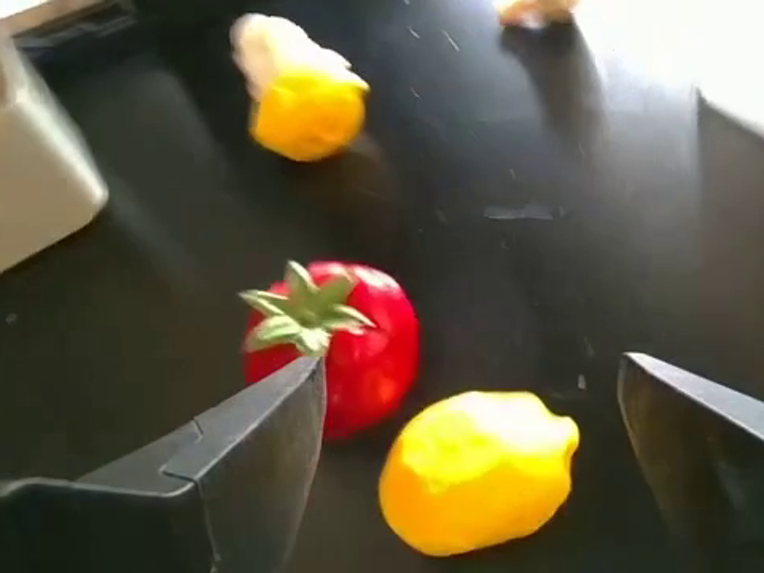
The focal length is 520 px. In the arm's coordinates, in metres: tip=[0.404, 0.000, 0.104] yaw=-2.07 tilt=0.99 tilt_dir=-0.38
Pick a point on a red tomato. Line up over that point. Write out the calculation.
Red tomato: at (344, 344)
Spot straight below the gripper: (504, 466)
Error right in the image ≈ -0.052 m
Error up in the image ≈ 0.040 m
Image right, in the arm's axes = (cos(yaw), sin(yaw)) = (cos(-2.07), sin(-2.07)) = (-0.479, -0.878)
Image up, in the arm's axes = (-sin(yaw), cos(yaw)) = (0.878, -0.479)
Move = error right × image right + error up × image up = -0.052 × (-0.479, -0.878) + 0.040 × (0.878, -0.479) = (0.060, 0.026) m
Target = tip + move = (0.404, 0.000) + (0.060, 0.026) = (0.464, 0.026) m
Length of the move = √(0.060² + 0.026²) = 0.065 m
Already lined up (within 0.02 m)? 0.065 ≥ 0.02, so no
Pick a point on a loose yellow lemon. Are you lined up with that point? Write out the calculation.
Loose yellow lemon: at (481, 462)
Spot straight below the gripper: (504, 466)
Error right in the image ≈ -0.006 m
Error up in the image ≈ 0.001 m
Image right, in the arm's axes = (cos(yaw), sin(yaw)) = (cos(-2.07), sin(-2.07)) = (-0.479, -0.878)
Image up, in the arm's axes = (-sin(yaw), cos(yaw)) = (0.878, -0.479)
Move = error right × image right + error up × image up = -0.006 × (-0.479, -0.878) + 0.001 × (0.878, -0.479) = (0.004, 0.005) m
Target = tip + move = (0.404, 0.000) + (0.004, 0.005) = (0.408, 0.005) m
Length of the move = √(0.004² + 0.005²) = 0.006 m
Lined up (within 0.02 m)? 0.006 < 0.02, so yes
